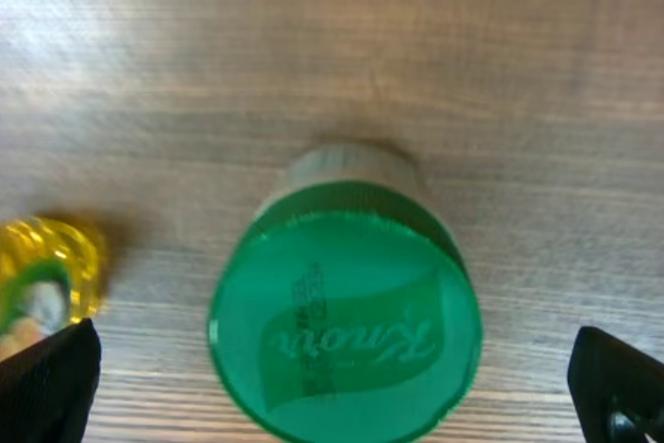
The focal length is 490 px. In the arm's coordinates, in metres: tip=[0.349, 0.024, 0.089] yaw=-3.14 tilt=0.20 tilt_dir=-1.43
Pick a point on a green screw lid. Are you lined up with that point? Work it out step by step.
Green screw lid: at (347, 329)
Where the gripper would land: (336, 301)
Offset right in the picture ≈ 0.003 m
Offset up in the picture ≈ -0.008 m
Picture right, in the arm's axes = (cos(yaw), sin(yaw)) = (cos(-3.14), sin(-3.14)) = (-1.000, -0.002)
Picture up, in the arm's axes = (-sin(yaw), cos(yaw)) = (0.002, -1.000)
Move = offset right × picture right + offset up × picture up = 0.003 × (-1.000, -0.002) + (-0.008) × (0.002, -1.000) = (-0.003, 0.008) m
New position = tip + move = (0.349, 0.024) + (-0.003, 0.008) = (0.346, 0.032) m
Distance to move = √((-0.003)² + 0.008²) = 0.009 m
Lined up (within 0.02 m)? 0.009 < 0.02, so yes
